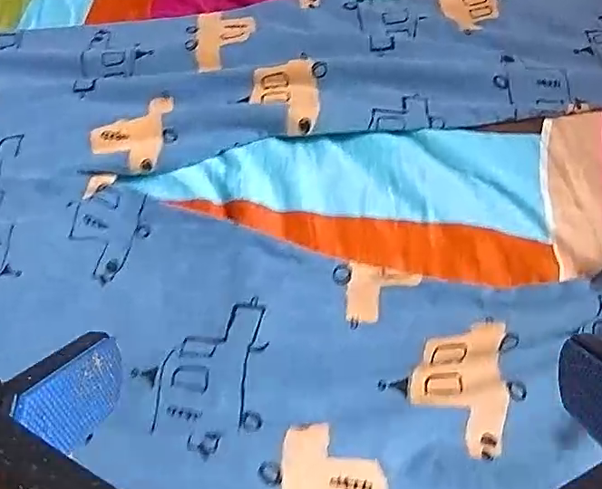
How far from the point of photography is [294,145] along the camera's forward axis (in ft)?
1.29

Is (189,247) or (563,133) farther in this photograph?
(563,133)

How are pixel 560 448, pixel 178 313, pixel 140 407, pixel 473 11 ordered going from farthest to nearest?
pixel 473 11 → pixel 178 313 → pixel 140 407 → pixel 560 448

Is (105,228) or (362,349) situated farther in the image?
(105,228)

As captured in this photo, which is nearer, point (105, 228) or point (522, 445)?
point (522, 445)

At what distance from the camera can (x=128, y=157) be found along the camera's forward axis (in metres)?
0.38

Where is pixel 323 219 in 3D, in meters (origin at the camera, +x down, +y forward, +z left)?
(-0.013, 0.358, -0.012)

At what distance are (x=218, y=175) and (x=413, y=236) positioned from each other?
11.6 cm

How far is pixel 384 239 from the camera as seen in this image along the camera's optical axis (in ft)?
1.14

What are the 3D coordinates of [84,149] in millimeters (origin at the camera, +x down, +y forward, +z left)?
(-54, 387, 129)

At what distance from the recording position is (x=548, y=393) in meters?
0.27

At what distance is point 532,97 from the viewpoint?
0.40 metres

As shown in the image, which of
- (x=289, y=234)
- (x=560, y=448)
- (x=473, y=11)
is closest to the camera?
(x=560, y=448)

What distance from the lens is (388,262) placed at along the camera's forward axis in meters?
0.34

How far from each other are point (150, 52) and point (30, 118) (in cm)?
9.5

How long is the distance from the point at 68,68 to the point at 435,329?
0.32m

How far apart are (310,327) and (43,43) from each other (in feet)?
1.05

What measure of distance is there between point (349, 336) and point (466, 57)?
0.723 feet

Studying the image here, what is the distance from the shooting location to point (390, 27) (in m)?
0.45

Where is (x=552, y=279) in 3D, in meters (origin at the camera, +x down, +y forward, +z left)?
(0.019, 0.323, -0.125)

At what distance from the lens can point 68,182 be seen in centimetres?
37.5

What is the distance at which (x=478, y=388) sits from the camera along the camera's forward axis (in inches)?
11.04

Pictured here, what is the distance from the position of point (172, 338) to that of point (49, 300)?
0.237 feet
